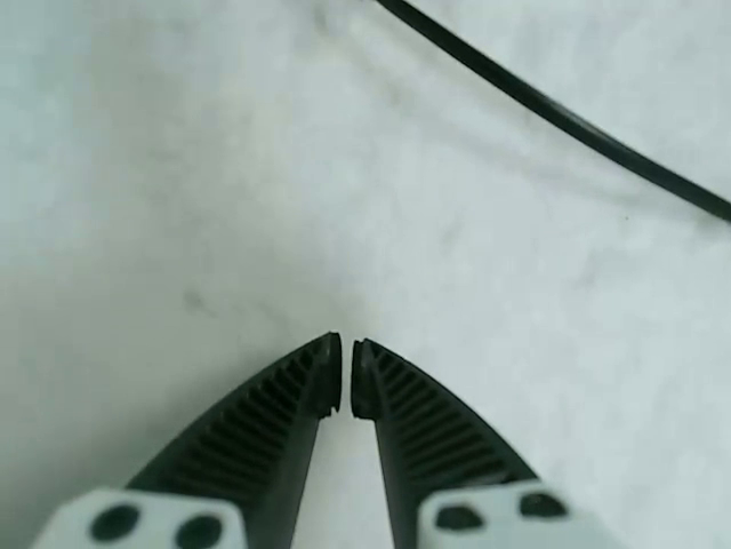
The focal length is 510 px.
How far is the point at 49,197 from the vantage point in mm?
132

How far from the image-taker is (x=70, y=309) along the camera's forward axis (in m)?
0.132

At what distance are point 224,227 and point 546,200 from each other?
0.286 feet

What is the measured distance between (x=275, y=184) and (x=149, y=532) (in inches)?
3.51

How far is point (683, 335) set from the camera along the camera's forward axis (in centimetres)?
14.3

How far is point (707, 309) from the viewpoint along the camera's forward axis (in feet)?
0.472

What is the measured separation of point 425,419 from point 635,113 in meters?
0.107

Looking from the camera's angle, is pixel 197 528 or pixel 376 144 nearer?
pixel 197 528

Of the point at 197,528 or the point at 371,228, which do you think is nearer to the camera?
the point at 197,528

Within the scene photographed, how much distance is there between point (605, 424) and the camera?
0.138 metres

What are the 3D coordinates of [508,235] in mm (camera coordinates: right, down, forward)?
(35, -11, 140)

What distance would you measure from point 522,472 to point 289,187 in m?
0.090

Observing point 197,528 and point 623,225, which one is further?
point 623,225

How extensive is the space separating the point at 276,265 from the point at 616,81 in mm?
108

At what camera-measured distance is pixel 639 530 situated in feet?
0.463

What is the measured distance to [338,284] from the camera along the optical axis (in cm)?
13.7

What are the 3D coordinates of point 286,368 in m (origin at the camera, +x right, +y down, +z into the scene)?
(-0.021, 0.021, 0.115)

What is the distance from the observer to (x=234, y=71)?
138mm

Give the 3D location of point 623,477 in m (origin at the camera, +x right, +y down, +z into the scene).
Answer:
(0.066, 0.055, 0.140)

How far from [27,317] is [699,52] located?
0.197 meters

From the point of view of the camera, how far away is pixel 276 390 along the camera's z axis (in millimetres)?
107
